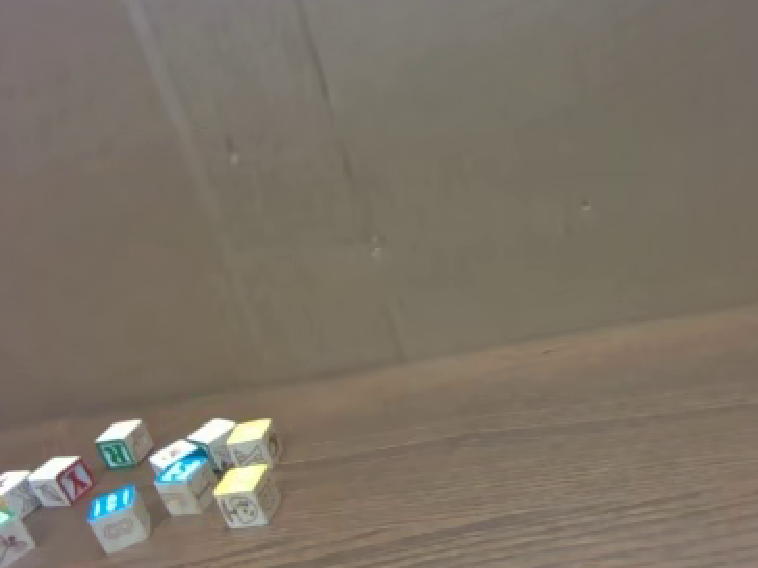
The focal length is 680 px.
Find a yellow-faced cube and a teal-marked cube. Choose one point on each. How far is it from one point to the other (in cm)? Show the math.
Yellow-faced cube: at (246, 492), depth ≈ 45.1 cm
Teal-marked cube: at (115, 514), depth ≈ 46.5 cm
Offset in the image plane ≈ 9.8 cm
Depth offset = 46.5 - 45.1 = 1.4 cm
Total distance = sqrt(offset in the image plane^2 + depth offset^2) = sqrt(9.8^2 + 1.4^2) = 9.9 cm
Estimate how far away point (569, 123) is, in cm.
55.0
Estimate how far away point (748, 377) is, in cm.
49.0
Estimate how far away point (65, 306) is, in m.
0.696
